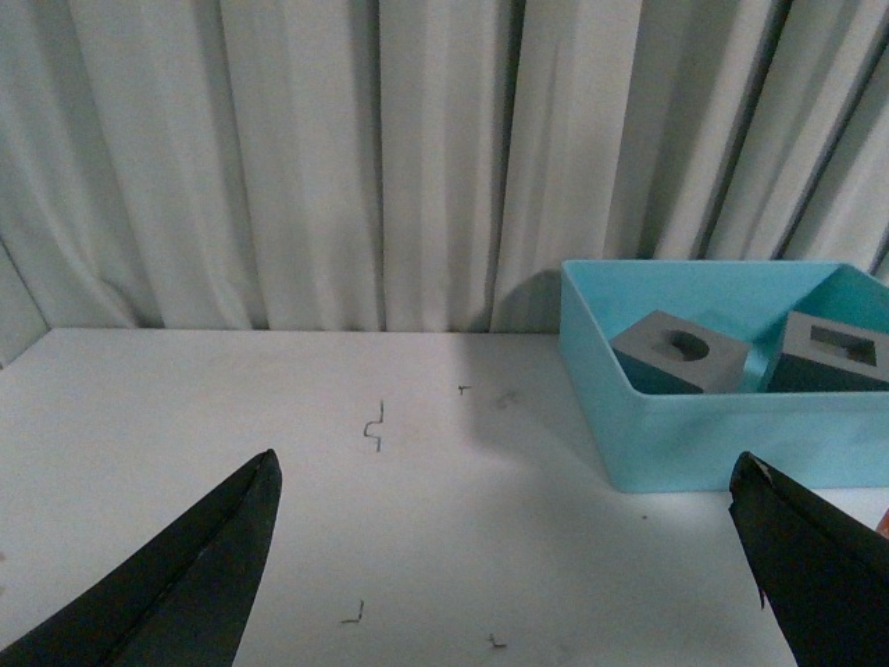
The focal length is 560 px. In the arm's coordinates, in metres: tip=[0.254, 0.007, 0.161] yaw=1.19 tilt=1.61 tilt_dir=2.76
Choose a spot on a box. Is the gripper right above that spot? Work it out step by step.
Box: pixel (667, 445)
Going straight down, the gripper lands: below the picture
Offset right in the picture ≈ 0.164 m
Offset up in the picture ≈ 0.242 m
Picture right, in the arm's axes = (cos(yaw), sin(yaw)) = (cos(1.19), sin(1.19)) = (0.372, 0.928)
Picture up, in the arm's axes = (-sin(yaw), cos(yaw)) = (-0.928, 0.372)
Move = offset right × picture right + offset up × picture up = 0.164 × (0.372, 0.928) + 0.242 × (-0.928, 0.372) = (-0.164, 0.242) m
Target = tip + move = (0.254, 0.007) + (-0.164, 0.242) = (0.090, 0.249) m
Distance to move = √((-0.164)² + 0.242²) = 0.292 m
Lined up (within 0.02 m)? 0.292 ≥ 0.02, so no
